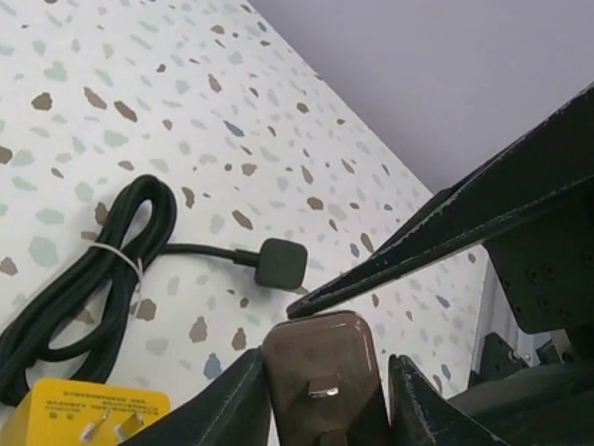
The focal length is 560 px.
Is distance camera to the brown plug @ 326,402 smaller than 20 centimetres? Answer yes or no.
Yes.

Distance from camera to pixel 94,63 minus distance to pixel 526,377: what is it, in cm? Just the number.
29.4

How much farther into the scene does pixel 100,218 lie than pixel 128,433, in cm? Just the number.
13.2

Estimate how far pixel 131,152 lies from the brown plug @ 326,402 in the physical scene. Use cm. Just the number.
33.5

Say the depth of pixel 297,240. Use cm. Just the number.
48.4

